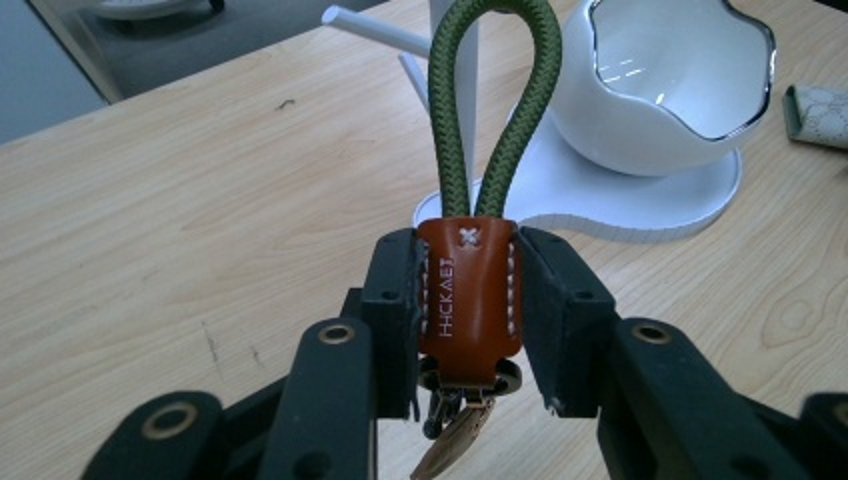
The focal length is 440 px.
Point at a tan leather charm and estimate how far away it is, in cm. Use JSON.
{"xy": [473, 269], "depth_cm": 9.2}
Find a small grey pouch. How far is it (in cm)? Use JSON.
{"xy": [815, 105], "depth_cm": 32.3}
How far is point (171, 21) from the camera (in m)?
1.607
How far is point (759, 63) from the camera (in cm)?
27.0
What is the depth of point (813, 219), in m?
0.292
